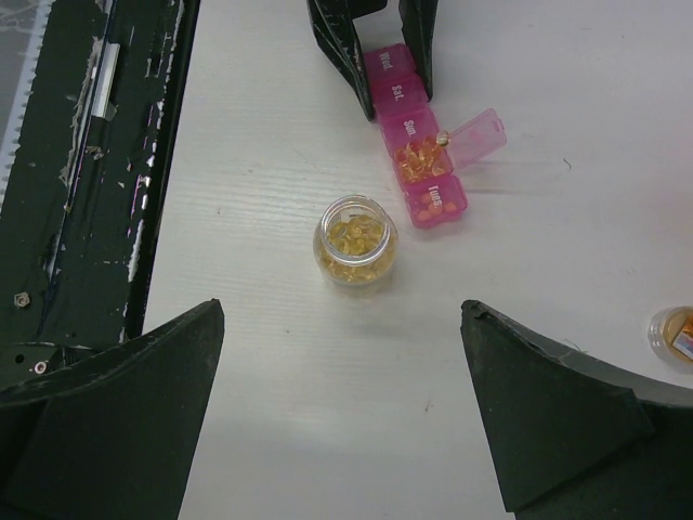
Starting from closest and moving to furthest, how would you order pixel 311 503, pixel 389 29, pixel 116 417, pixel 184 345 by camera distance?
pixel 116 417
pixel 184 345
pixel 311 503
pixel 389 29

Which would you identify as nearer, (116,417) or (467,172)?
(116,417)

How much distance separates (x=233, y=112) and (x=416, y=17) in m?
0.156

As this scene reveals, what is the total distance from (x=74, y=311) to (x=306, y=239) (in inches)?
6.97

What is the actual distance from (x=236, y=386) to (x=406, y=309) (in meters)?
0.130

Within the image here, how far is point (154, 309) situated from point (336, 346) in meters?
0.135

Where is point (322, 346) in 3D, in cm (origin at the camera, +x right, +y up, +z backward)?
(-1.7, -5.9, -29.6)

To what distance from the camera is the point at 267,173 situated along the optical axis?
1.073ft

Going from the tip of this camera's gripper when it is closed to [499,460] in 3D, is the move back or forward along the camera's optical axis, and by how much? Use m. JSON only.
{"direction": "back", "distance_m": 0.035}

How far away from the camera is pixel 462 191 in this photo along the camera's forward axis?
0.970ft

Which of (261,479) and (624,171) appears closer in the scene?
(261,479)

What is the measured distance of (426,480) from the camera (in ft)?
0.900

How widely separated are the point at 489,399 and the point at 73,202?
33.6cm

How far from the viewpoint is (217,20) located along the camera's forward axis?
360 mm

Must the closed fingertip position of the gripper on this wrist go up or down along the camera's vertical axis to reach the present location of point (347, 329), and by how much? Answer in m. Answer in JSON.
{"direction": "down", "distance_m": 0.031}

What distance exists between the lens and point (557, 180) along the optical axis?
31.6 cm

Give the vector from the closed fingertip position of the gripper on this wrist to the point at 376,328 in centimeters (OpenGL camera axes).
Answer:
(2.3, -3.0, -14.8)

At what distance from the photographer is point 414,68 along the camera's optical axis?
31.6 centimetres

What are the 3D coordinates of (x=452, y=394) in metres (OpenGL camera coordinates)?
(0.071, -0.090, -0.285)

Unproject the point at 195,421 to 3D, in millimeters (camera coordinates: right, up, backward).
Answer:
(-44, -47, -123)

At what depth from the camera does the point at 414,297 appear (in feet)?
0.988

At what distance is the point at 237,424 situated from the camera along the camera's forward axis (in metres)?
0.287

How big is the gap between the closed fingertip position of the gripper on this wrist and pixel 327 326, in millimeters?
153

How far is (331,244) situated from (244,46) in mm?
229

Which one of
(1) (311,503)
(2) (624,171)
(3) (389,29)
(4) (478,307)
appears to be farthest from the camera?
(3) (389,29)

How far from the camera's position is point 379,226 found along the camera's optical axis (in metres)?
0.224

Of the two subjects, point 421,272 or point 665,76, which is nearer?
point 421,272
